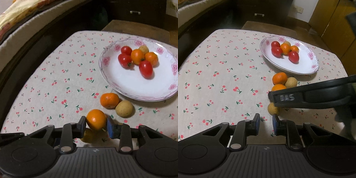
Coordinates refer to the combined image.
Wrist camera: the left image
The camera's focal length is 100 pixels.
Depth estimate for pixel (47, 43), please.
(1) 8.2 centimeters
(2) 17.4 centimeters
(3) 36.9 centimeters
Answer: (3)
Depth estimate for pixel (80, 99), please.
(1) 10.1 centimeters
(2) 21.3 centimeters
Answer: (2)
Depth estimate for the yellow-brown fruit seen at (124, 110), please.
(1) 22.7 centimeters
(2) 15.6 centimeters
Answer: (2)
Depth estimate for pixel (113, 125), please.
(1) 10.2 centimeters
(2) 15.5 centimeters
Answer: (1)
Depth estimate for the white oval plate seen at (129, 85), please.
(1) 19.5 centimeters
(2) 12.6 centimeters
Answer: (1)
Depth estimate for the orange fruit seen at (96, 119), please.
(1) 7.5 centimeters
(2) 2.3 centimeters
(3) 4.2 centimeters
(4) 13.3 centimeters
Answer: (4)
